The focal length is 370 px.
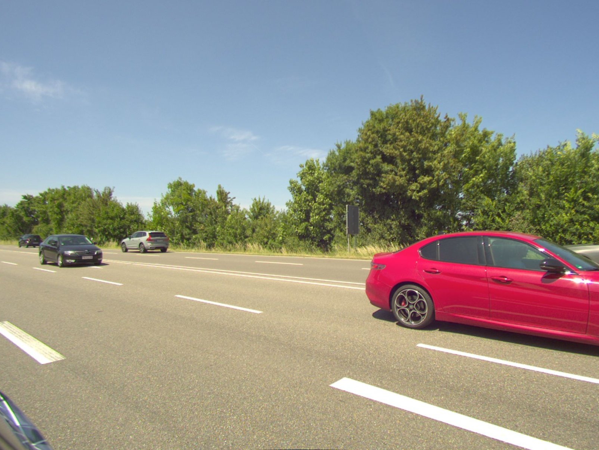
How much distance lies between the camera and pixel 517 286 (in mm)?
4681

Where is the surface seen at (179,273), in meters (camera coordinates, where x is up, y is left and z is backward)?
(-1.71, 4.37, -13.73)

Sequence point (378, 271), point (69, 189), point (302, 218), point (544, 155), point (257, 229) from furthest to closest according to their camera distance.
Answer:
point (69, 189)
point (257, 229)
point (302, 218)
point (544, 155)
point (378, 271)

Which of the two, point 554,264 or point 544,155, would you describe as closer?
point 554,264

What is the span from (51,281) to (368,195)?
17.0m

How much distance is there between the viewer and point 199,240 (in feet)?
114

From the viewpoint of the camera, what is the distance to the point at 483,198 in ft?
63.6

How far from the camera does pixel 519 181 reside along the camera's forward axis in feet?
63.5

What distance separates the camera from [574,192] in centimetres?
1680

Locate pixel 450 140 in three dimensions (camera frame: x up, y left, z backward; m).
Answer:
(4.43, -8.11, -19.93)

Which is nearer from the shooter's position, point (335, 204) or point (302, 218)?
point (335, 204)

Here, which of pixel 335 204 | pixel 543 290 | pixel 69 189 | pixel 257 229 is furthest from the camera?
pixel 69 189

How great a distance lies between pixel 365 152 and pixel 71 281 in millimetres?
16331

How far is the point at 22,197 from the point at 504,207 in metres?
83.8

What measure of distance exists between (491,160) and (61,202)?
194ft

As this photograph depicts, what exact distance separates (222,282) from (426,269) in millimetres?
6908

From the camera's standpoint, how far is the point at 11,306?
7928 mm

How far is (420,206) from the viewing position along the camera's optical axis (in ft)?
71.2

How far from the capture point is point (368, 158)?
72.4 ft

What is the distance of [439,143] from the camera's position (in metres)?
19.5

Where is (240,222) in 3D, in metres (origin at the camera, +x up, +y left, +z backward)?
(0.21, 5.17, -33.10)

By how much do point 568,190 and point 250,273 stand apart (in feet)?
52.5

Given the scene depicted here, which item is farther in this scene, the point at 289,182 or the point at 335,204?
the point at 289,182
